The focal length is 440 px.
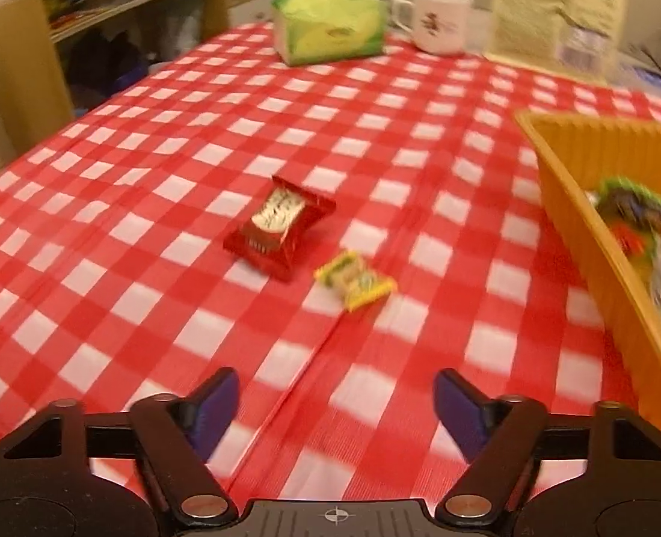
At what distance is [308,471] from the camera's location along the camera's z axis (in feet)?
0.63

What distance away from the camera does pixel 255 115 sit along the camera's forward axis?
1.454 feet

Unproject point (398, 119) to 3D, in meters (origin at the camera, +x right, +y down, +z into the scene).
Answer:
(0.068, -0.149, 0.430)

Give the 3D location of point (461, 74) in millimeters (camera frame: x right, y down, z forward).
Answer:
(165, -244, 515)

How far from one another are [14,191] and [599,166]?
0.55m

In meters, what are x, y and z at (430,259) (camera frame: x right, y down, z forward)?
(0.065, -0.006, 0.288)

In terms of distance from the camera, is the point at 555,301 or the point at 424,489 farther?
the point at 555,301

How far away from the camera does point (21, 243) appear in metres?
0.32

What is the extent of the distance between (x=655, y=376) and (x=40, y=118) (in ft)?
3.84

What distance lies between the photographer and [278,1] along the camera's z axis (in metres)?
0.54

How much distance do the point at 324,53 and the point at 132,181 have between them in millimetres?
309

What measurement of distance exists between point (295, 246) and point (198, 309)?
74 millimetres

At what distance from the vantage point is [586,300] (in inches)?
10.24

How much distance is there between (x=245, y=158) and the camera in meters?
0.39

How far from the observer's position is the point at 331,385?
22.6 centimetres

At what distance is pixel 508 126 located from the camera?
0.42 metres

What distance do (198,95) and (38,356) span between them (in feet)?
1.22

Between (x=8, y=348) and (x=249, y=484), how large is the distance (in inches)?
7.69

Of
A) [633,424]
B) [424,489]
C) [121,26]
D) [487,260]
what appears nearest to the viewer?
[633,424]

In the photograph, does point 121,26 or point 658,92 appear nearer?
point 658,92

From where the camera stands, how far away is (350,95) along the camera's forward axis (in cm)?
47.3

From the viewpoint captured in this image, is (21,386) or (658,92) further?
(658,92)

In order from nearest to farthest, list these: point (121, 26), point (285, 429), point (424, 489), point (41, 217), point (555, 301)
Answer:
point (424, 489) < point (285, 429) < point (555, 301) < point (41, 217) < point (121, 26)
